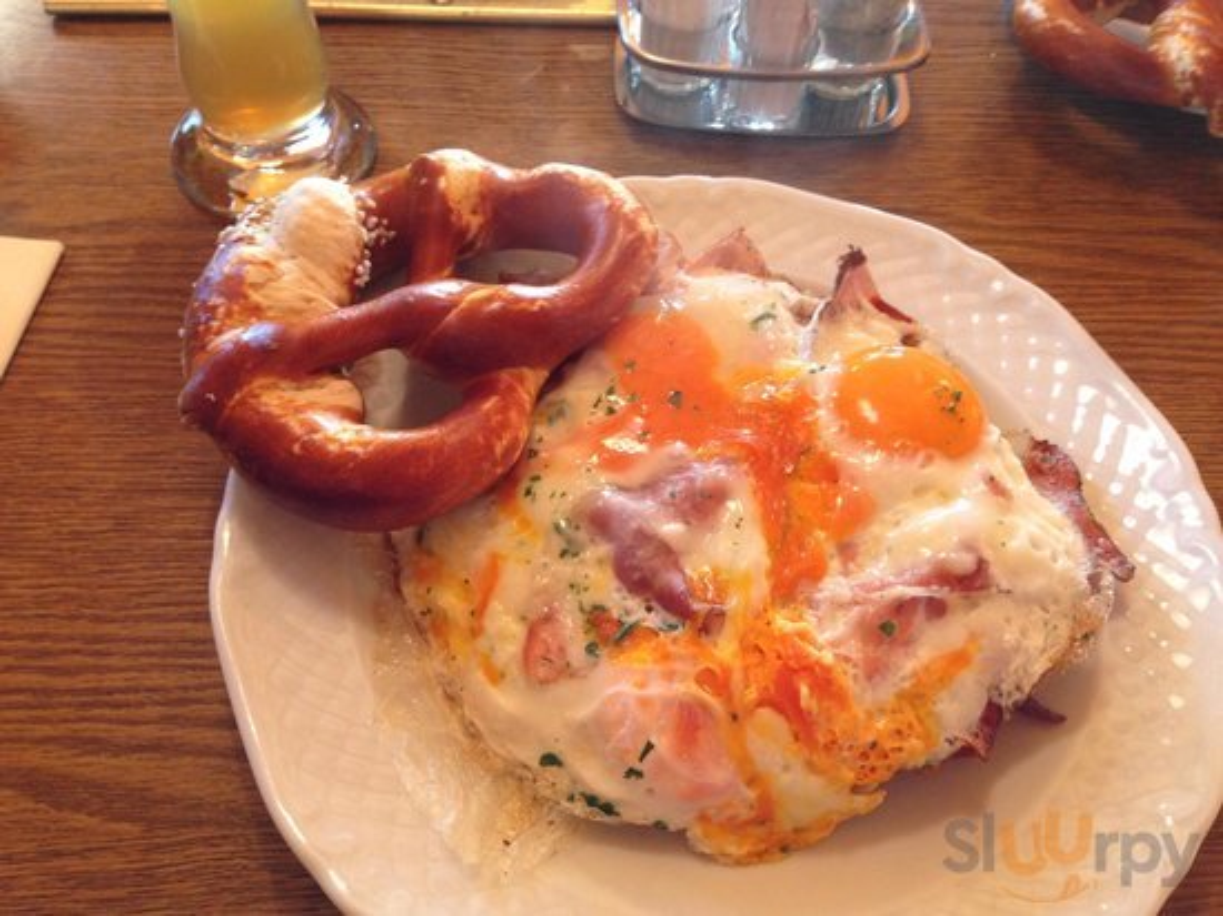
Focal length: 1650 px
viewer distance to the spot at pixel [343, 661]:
44 cm.
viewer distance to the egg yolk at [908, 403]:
44 cm.
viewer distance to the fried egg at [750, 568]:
42 cm.
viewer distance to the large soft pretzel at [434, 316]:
45 cm.
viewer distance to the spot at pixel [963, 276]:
51 cm.
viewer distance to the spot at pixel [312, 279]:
46 cm.
